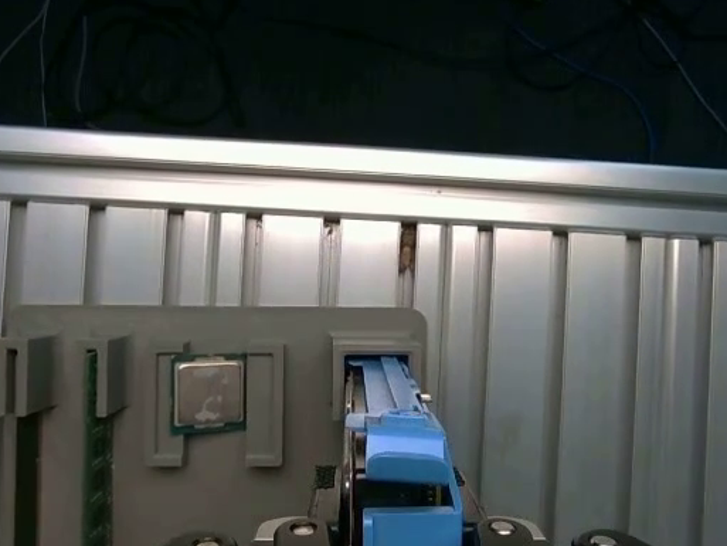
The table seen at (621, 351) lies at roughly 294 mm from the camera.
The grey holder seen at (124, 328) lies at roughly 271 mm from the camera.
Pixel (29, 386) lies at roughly 253 mm from the camera.
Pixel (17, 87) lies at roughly 1117 mm from the camera.
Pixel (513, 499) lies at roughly 289 mm from the camera.
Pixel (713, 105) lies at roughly 1149 mm from the camera.
